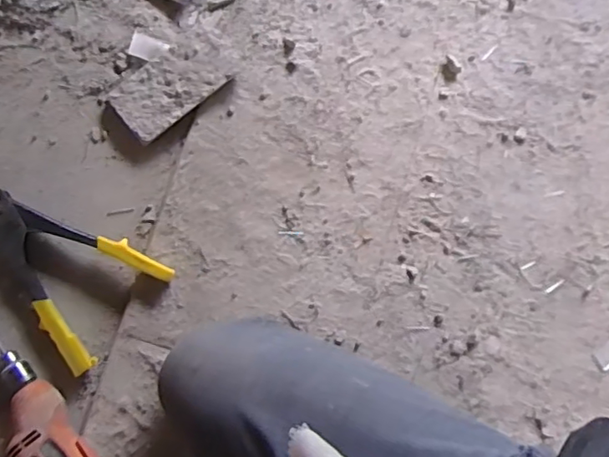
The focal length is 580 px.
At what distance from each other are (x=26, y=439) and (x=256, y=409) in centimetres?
26.3

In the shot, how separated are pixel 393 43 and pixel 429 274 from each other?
12.43 inches

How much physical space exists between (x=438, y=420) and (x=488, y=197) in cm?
42.0

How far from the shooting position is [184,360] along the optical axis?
58.1 cm

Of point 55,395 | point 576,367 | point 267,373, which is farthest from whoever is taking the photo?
point 576,367

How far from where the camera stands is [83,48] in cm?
71.0

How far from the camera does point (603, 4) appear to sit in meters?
0.940

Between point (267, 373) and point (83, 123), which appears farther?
point (83, 123)

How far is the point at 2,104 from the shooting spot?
66.8 cm

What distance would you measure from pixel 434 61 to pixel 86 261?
54.0 cm

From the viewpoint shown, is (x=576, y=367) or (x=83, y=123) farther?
(x=576, y=367)

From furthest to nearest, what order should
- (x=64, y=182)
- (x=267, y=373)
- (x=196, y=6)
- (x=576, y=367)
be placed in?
(x=576, y=367)
(x=196, y=6)
(x=64, y=182)
(x=267, y=373)

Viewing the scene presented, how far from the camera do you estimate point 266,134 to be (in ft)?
2.487

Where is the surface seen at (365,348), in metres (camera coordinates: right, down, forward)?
(0.074, 0.153, 0.762)

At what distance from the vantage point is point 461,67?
0.857 meters

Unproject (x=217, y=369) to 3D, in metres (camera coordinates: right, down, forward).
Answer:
(-0.085, 0.138, 0.562)

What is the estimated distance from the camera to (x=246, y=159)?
2.436 feet

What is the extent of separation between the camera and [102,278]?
0.672 m

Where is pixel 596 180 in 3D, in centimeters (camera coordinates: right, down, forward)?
(40.0, -6.7, 89.9)

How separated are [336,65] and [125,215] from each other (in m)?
0.343

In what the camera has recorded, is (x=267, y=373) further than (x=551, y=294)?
No

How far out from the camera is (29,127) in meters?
0.676

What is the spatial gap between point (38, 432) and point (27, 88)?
40.7cm
